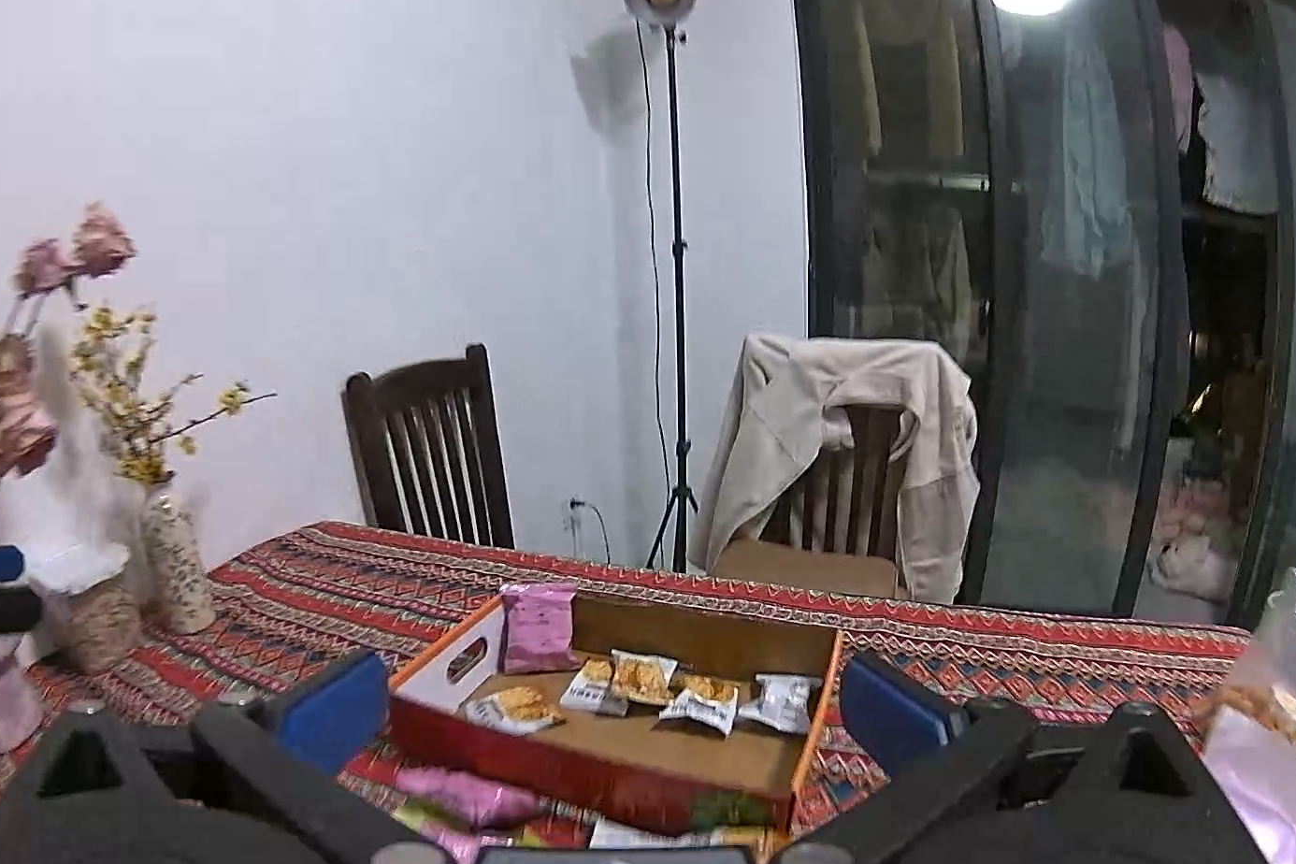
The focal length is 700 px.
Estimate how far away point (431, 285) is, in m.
1.31
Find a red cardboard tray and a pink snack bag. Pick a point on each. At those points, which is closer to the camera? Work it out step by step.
Red cardboard tray: at (606, 773), depth ≈ 44.4 cm
Pink snack bag: at (538, 626), depth ≈ 65.9 cm
Compare the depths: 44.4 < 65.9
Answer: red cardboard tray
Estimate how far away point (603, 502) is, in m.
2.16
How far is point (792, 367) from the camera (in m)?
1.37
